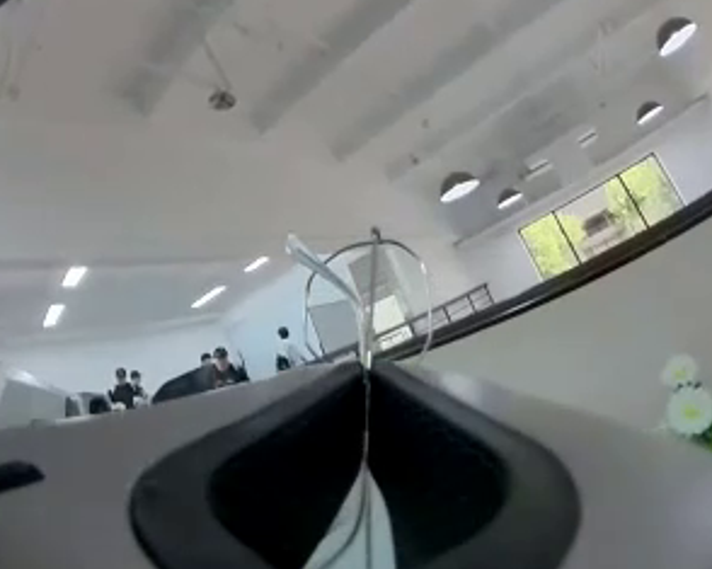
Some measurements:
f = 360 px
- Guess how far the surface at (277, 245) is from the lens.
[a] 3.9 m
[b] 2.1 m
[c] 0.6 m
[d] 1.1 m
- a
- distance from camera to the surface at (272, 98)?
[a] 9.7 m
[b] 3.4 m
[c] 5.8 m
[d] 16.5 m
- b
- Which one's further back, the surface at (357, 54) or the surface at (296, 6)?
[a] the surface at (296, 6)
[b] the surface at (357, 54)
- b
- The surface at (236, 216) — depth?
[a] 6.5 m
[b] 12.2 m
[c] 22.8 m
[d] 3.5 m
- d
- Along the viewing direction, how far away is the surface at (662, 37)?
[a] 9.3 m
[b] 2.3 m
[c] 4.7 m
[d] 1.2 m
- b
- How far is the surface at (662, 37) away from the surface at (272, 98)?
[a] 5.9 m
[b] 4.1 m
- b
